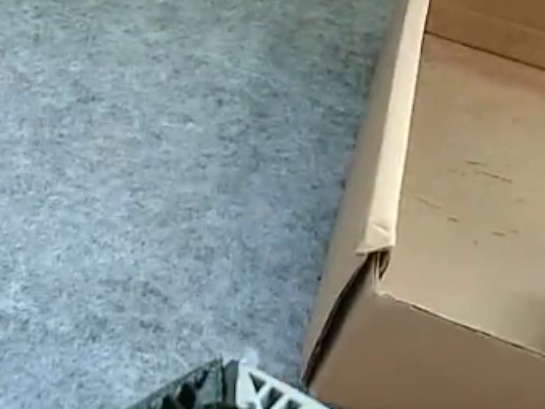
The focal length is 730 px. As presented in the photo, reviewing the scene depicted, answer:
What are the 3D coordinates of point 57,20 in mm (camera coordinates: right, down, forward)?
(-72, -61, 249)

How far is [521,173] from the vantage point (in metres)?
0.258

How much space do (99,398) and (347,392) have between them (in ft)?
0.197

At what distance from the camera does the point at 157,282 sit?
194mm

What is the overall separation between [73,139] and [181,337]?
7.2cm

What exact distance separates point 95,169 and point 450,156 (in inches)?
4.72

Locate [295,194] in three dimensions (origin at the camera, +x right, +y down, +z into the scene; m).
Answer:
(0.007, -0.003, 0.227)

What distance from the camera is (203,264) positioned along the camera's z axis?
0.202 metres

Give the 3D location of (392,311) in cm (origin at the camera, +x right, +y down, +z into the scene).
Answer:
(2.3, 2.1, 14.2)

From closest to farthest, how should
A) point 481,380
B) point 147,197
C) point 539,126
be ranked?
point 481,380 → point 147,197 → point 539,126

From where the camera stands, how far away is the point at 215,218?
0.213 meters

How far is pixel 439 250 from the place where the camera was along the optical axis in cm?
22.7

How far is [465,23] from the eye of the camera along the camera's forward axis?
0.962 ft

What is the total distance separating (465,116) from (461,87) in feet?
0.050

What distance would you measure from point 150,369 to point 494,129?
0.518 feet

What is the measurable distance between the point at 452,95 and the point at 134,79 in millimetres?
116

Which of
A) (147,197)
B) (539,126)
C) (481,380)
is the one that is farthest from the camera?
(539,126)

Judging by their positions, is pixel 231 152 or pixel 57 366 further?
pixel 231 152

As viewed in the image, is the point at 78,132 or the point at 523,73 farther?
the point at 523,73

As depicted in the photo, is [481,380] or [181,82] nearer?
[481,380]

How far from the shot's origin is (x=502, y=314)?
0.219 metres

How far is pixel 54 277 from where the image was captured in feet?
0.613

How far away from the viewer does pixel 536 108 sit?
0.282m
